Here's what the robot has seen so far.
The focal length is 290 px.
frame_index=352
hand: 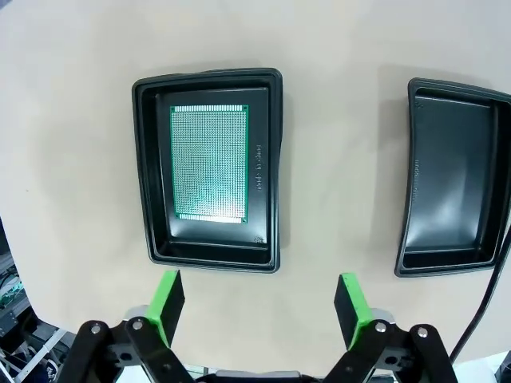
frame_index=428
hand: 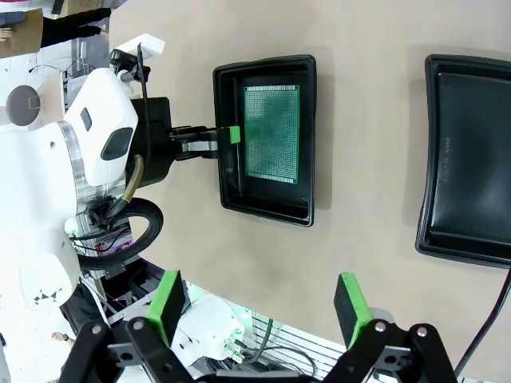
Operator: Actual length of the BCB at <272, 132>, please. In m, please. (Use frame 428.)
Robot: 0.120
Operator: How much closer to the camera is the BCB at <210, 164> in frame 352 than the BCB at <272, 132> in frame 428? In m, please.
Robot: 0.067
